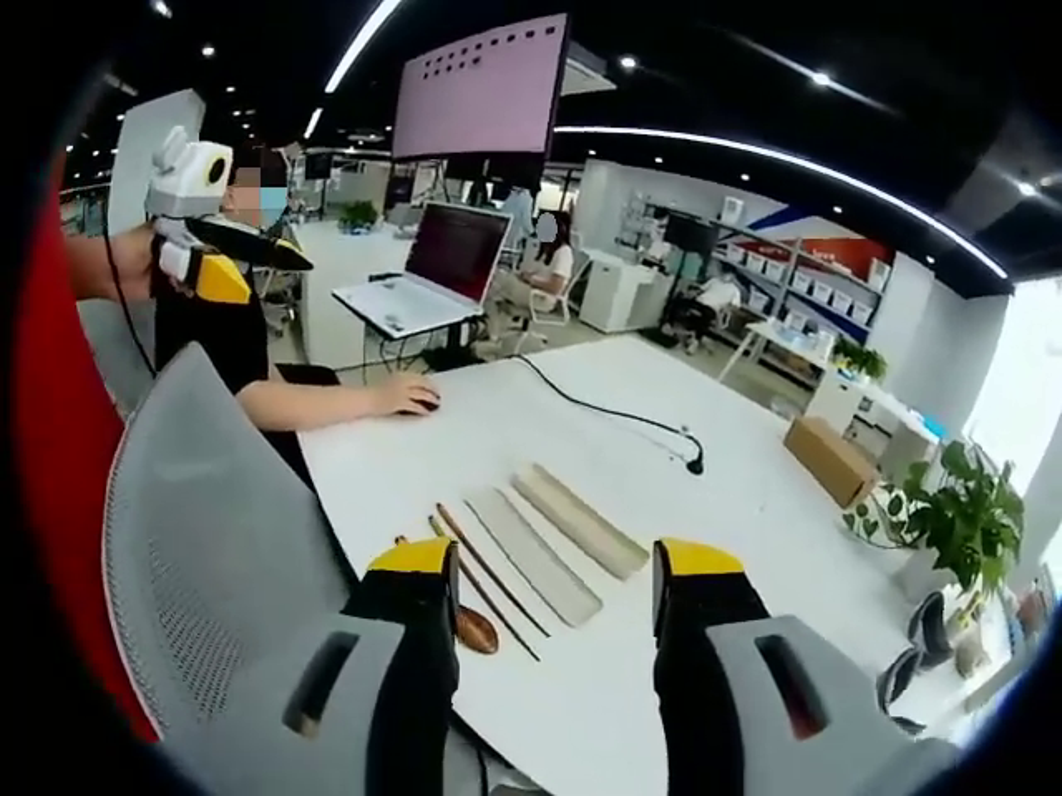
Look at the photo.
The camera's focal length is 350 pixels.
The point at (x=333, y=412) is 3.2cm above the work surface.
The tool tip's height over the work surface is 28.0cm.
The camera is 38.4cm above the work surface.
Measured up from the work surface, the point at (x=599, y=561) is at 0.0cm.
